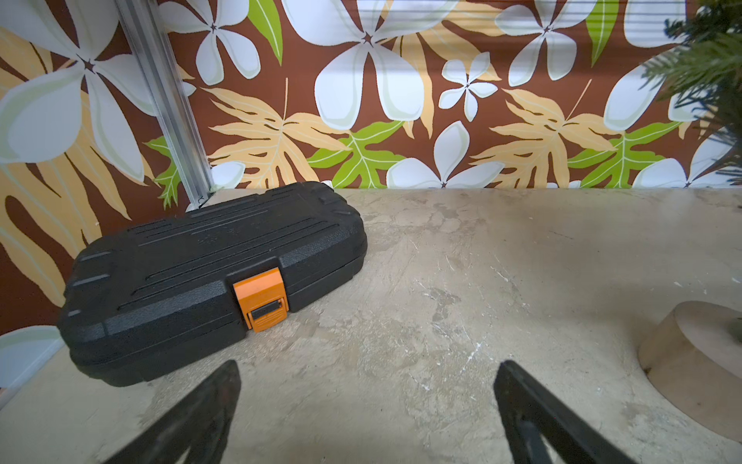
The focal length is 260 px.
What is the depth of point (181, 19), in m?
0.380
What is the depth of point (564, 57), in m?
0.414
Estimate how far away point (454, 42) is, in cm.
40.1
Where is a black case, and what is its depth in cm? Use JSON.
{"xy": [209, 277], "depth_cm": 20.2}
